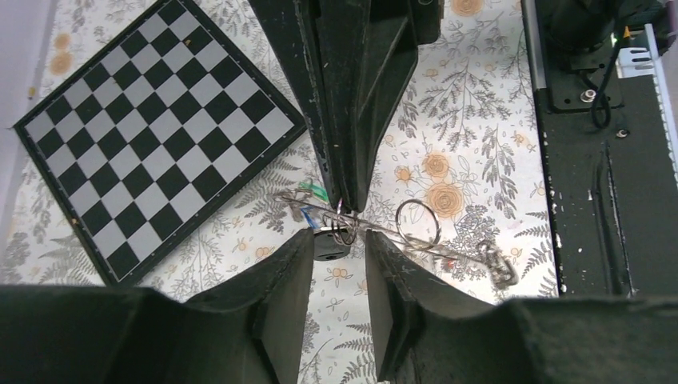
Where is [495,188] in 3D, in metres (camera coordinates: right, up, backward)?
(0.173, 0.008, -0.382)

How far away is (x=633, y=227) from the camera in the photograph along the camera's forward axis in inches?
13.69

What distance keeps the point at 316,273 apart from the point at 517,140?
0.276 metres

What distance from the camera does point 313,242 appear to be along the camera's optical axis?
143 mm

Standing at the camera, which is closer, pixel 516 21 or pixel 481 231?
pixel 481 231

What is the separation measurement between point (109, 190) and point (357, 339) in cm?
36.3

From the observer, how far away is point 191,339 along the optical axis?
40 mm

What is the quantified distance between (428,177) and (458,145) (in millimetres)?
52

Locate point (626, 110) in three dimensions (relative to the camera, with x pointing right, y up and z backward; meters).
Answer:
(0.313, 0.094, -0.372)

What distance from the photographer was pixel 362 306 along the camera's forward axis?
1.243 ft

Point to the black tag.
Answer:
(329, 245)

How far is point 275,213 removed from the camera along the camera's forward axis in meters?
0.419

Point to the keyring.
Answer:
(439, 226)

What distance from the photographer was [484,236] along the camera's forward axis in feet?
1.224

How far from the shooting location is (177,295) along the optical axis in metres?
0.418

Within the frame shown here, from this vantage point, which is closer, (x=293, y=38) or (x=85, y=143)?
(x=293, y=38)

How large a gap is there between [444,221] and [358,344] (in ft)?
0.539

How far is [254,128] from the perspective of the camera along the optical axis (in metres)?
0.426

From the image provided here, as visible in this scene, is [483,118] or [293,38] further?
[483,118]
